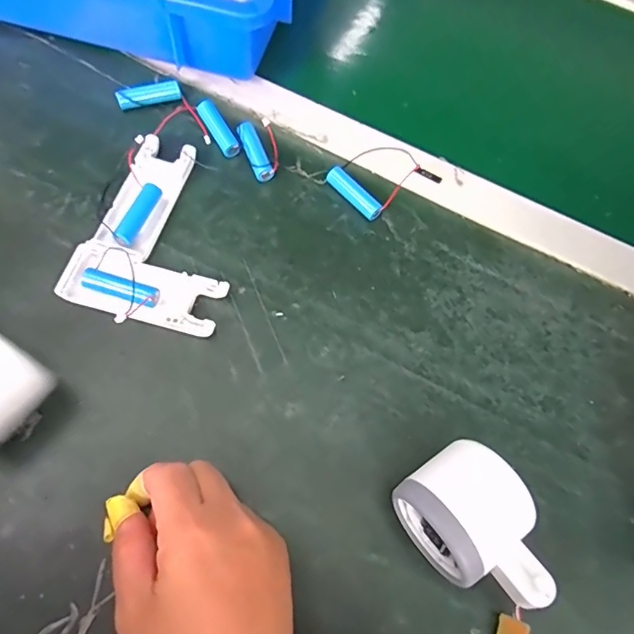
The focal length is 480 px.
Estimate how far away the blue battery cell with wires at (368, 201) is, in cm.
38.5
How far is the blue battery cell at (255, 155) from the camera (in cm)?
38.2
